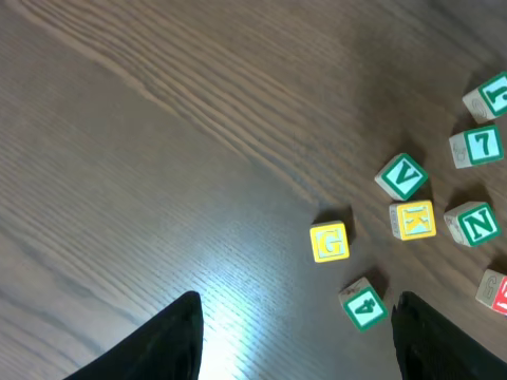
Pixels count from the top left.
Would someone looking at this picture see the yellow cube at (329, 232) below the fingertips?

no

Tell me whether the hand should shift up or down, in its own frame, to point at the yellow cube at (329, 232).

down

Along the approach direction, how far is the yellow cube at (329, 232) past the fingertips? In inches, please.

approx. 7 in

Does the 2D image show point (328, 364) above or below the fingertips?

below

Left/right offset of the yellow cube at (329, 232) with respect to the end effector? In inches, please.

1 in right

